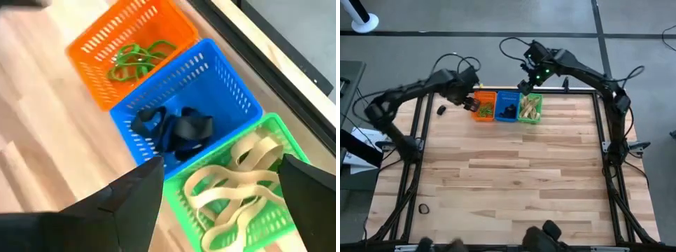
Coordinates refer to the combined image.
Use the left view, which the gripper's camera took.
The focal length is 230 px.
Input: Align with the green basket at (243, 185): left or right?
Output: right
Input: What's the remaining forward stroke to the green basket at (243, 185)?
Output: about 12.9cm
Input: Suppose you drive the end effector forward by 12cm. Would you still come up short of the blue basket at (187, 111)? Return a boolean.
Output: true
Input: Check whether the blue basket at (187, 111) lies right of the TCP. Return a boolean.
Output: false
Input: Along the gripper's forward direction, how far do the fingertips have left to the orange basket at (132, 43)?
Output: about 27.2cm
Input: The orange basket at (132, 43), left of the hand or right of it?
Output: left
